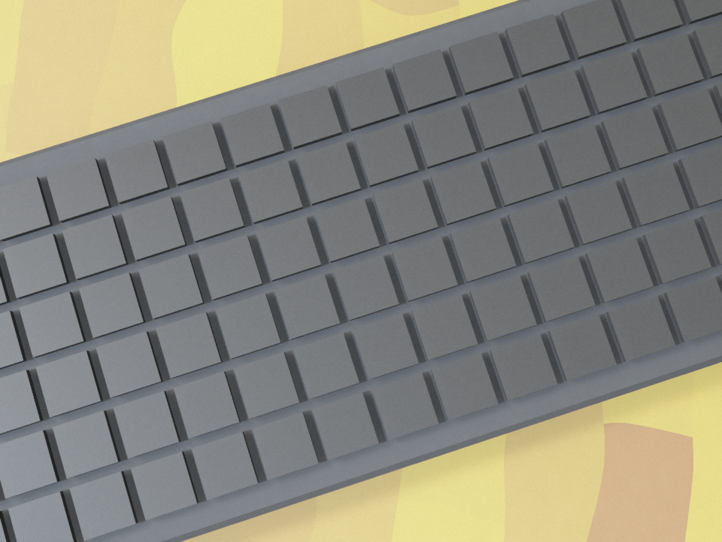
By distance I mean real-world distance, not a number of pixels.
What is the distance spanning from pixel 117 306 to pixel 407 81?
0.114m

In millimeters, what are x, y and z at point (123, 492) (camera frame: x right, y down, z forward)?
(-71, 66, 289)

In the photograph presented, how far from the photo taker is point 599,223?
0.300 meters

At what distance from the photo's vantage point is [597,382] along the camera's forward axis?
29.6 cm

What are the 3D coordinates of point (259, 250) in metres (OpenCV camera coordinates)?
(-0.032, -0.006, 0.302)

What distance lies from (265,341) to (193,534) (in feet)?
0.202

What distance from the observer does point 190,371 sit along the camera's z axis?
0.294 m

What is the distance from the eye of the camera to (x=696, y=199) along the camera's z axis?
0.986ft

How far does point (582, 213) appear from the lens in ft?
0.985

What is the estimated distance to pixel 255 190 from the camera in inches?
11.86

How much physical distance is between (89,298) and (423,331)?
0.337 feet

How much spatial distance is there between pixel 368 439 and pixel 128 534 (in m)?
0.077

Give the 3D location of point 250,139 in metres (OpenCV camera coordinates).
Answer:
(-0.035, -0.041, 0.303)

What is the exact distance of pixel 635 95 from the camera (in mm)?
305

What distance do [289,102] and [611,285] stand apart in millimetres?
115

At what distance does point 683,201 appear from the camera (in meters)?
0.301

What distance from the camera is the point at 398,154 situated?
30.3cm

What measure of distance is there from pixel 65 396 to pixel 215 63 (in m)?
0.119
